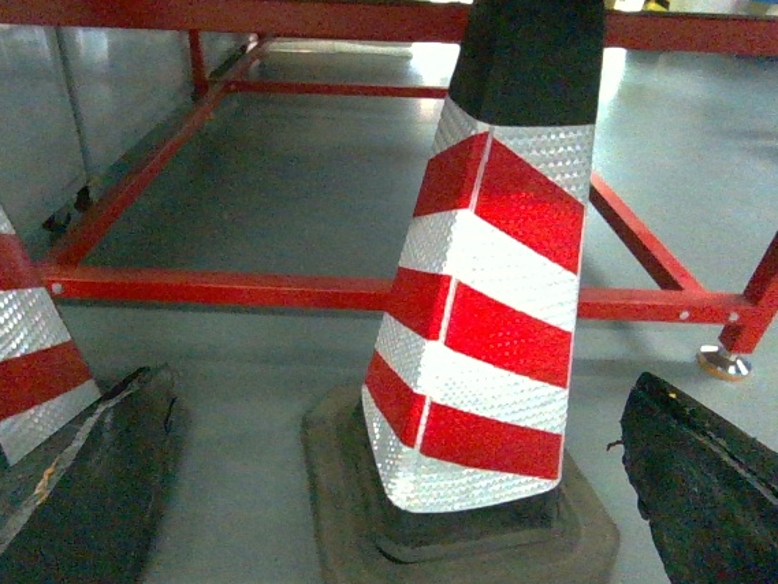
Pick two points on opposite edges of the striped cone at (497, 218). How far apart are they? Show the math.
Actual size ≈ 15.9 cm
Edges: (414, 211), (583, 227)
Size in the image = √((583 − 414)² + (227 − 211)²) = 170 px
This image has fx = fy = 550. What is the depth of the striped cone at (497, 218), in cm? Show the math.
Depth = focal length × actual size ÷ size in the image = 550 × 15.9 ÷ 170 = 51.4 cm
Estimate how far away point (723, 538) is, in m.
0.076
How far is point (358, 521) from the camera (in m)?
0.670
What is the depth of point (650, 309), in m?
0.884
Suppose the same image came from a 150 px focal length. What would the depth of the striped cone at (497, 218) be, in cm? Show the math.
Depth = focal length × actual size ÷ size in the image = 150 × 15.9 ÷ 170 = 14.0 cm
